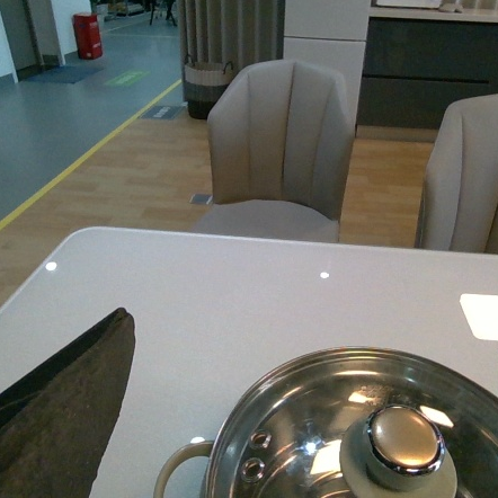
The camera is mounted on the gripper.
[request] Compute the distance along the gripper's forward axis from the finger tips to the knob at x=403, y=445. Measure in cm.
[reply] roughly 8.2 centimetres
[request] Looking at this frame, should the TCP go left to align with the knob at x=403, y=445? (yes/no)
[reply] no
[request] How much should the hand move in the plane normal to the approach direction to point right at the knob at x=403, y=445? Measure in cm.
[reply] right: 6.3 centimetres and down: 16.1 centimetres
